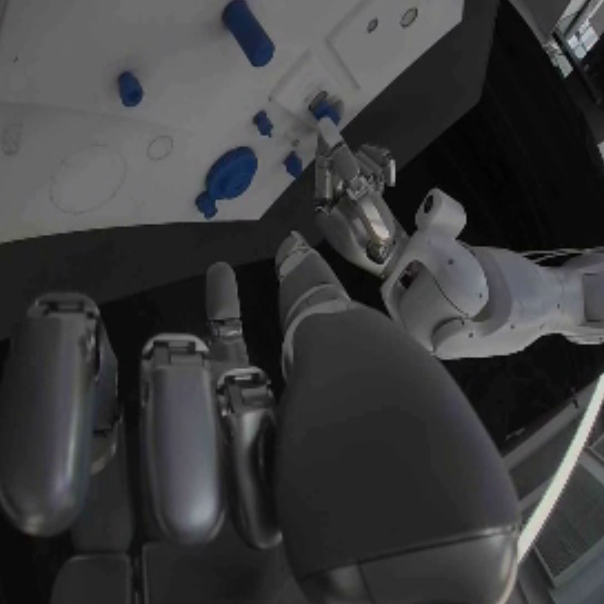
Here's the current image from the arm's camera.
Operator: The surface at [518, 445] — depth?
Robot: Around 213.7 cm
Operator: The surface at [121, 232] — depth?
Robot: Around 27.5 cm
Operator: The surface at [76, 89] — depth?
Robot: Around 12.1 cm
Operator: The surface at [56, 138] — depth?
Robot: Around 14.4 cm
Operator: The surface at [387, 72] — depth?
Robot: Around 32.0 cm
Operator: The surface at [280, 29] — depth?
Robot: Around 19.6 cm
